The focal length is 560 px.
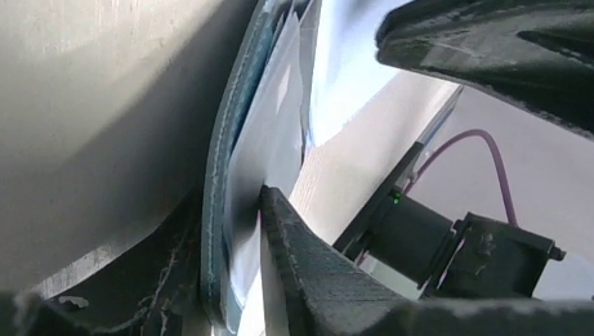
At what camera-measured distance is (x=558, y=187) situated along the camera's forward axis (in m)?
0.77

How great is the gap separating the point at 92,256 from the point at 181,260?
0.04 m

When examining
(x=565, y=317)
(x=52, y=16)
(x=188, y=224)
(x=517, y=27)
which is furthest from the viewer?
(x=517, y=27)

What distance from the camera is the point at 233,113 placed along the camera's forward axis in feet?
0.39

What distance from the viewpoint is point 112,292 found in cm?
7.7

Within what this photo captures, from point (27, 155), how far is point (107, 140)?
19 millimetres

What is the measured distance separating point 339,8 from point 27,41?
3.72 inches

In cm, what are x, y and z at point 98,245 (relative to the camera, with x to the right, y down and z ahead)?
(-4.4, 1.7, 12.0)

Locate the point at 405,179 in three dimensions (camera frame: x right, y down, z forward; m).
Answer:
(0.109, 0.013, 0.598)

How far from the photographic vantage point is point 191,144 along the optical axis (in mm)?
134

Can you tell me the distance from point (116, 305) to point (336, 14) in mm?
106

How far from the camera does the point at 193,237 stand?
0.11 metres

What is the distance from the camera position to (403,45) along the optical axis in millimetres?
154

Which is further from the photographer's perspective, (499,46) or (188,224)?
(499,46)

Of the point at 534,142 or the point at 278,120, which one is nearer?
the point at 278,120

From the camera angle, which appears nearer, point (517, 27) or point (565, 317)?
point (565, 317)

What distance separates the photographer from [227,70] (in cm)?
13.1

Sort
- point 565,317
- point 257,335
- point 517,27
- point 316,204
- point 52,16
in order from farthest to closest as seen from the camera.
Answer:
point 257,335 → point 316,204 → point 517,27 → point 52,16 → point 565,317

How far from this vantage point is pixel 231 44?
12.7 centimetres

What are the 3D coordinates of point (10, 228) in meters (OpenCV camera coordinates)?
(-0.049, 0.011, 0.091)

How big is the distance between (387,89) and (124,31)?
0.790 feet

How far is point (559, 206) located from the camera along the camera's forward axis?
30.65 inches
